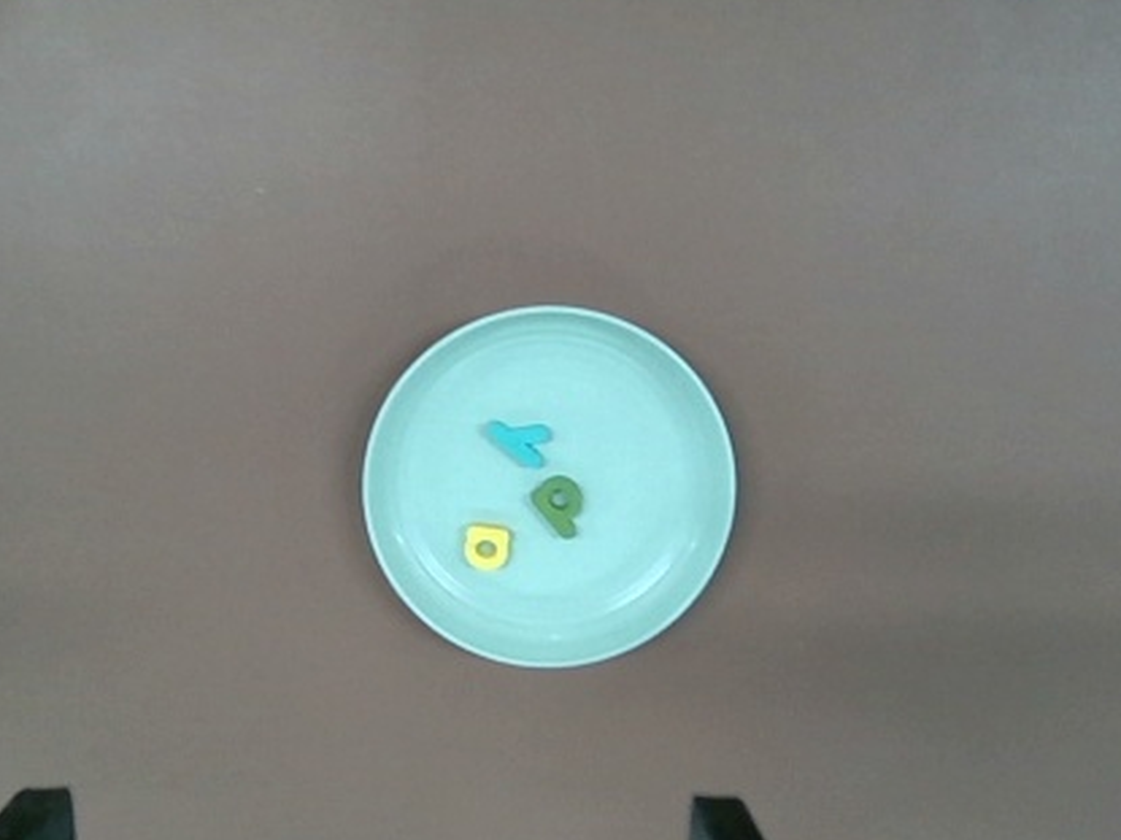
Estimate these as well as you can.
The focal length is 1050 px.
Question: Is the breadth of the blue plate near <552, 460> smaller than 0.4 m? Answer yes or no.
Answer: Yes.

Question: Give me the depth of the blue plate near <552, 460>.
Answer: Around 22.7 in.

